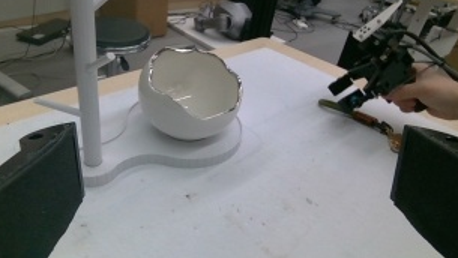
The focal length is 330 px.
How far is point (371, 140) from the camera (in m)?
0.523
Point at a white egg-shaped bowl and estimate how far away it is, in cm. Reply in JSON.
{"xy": [189, 86], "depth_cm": 47.0}
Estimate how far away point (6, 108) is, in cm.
48.3
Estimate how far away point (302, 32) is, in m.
3.140
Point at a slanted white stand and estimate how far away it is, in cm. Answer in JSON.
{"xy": [143, 146], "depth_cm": 41.7}
